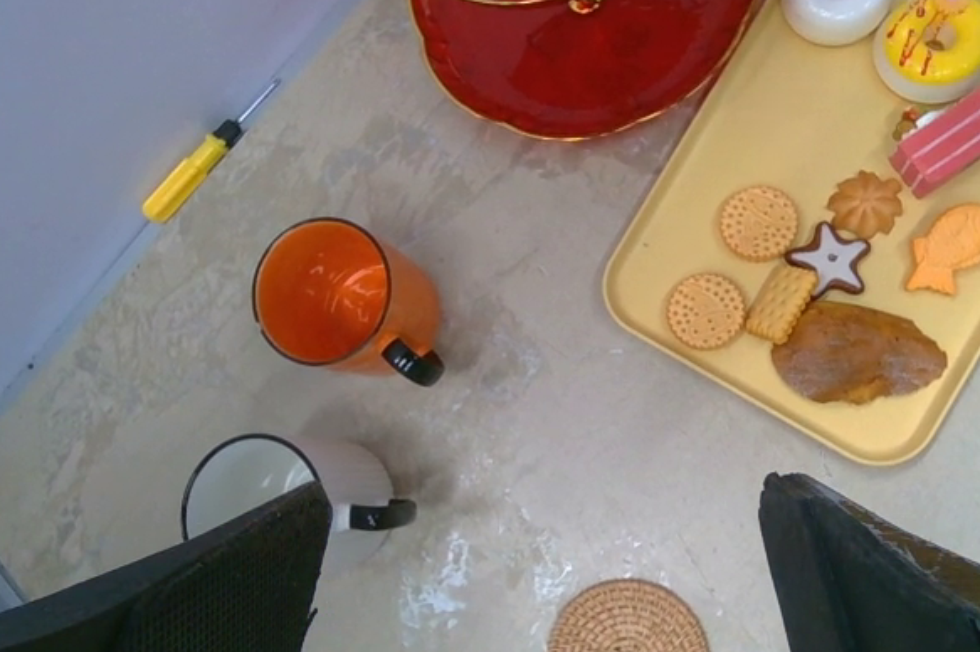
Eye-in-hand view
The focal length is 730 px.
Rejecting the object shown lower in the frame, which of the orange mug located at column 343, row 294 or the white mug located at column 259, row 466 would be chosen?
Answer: the orange mug
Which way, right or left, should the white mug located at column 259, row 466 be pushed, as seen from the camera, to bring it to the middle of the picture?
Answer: right
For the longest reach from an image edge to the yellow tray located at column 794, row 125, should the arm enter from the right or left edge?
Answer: left
